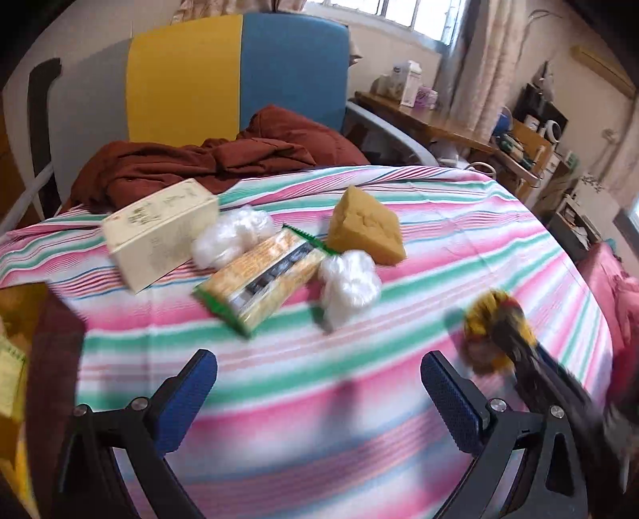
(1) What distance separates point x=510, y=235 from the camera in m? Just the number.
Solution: 0.316
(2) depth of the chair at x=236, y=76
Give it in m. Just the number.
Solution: 0.522
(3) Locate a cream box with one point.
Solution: x=159, y=236
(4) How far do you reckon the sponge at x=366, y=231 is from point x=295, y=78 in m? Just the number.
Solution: 0.731
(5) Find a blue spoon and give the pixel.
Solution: not visible
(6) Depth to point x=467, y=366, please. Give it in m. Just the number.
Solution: 0.167
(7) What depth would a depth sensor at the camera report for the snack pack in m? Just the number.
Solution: 0.172
